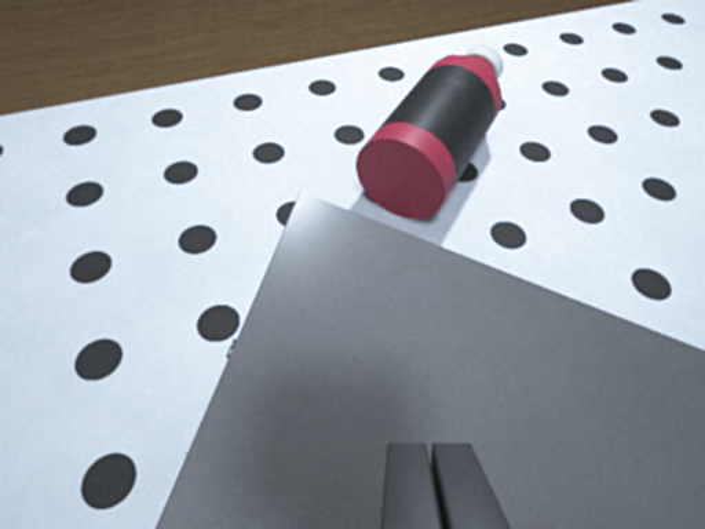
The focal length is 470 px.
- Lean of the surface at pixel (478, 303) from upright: 75°
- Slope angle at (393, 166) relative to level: 90°
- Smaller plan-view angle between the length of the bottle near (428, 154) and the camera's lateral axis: 60°
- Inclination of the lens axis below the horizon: 55°
